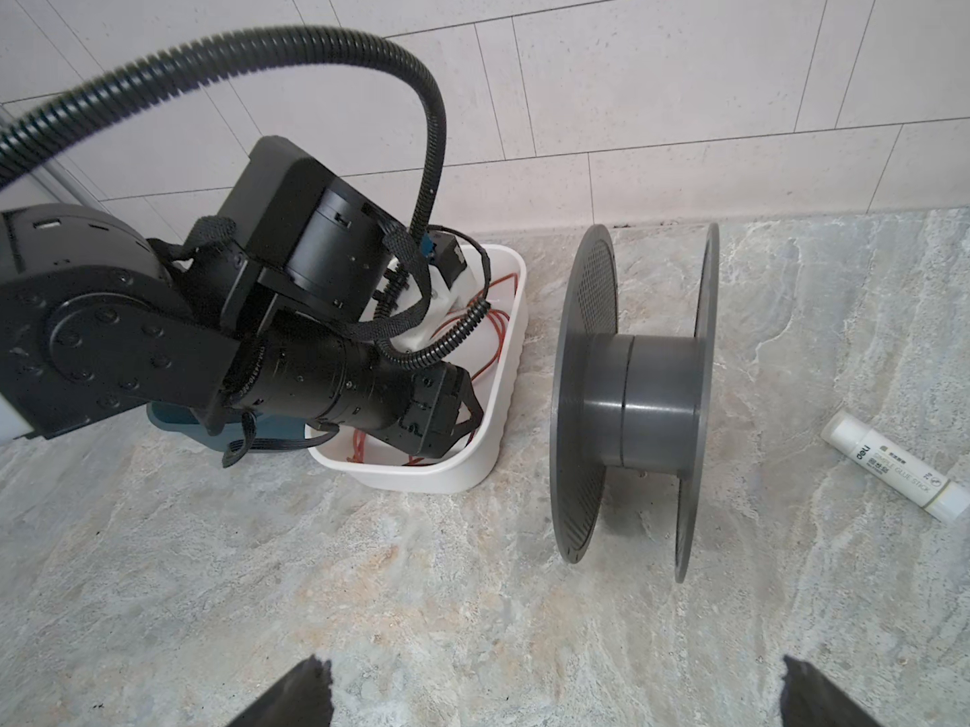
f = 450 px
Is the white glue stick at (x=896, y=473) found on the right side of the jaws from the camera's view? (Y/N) Y
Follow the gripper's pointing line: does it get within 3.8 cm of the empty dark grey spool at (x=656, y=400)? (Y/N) N
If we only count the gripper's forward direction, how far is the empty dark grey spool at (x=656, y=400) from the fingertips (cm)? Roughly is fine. 17 cm
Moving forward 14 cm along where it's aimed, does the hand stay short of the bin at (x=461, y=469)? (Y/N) Y
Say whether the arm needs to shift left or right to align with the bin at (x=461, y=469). left
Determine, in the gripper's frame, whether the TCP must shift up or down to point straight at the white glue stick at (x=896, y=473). down
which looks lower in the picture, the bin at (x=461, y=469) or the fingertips the fingertips
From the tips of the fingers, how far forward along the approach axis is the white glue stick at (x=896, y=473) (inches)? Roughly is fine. 8 in
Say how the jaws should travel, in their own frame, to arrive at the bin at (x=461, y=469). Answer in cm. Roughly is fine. 7 cm to the left, 10 cm down, 25 cm forward
